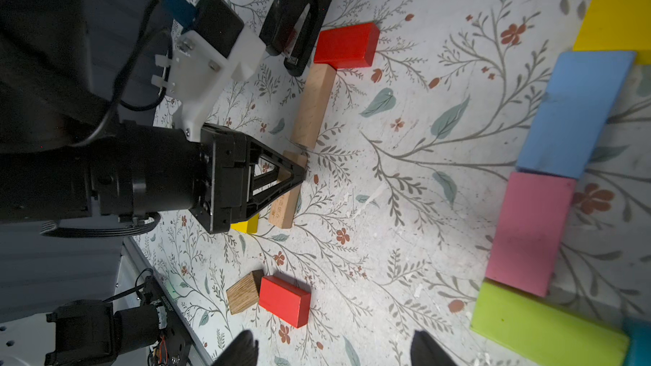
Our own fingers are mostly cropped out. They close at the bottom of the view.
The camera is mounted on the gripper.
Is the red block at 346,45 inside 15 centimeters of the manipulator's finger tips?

No

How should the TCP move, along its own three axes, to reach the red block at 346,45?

0.8 centimeters to the right, then 11.1 centimeters up, then 19.3 centimeters forward

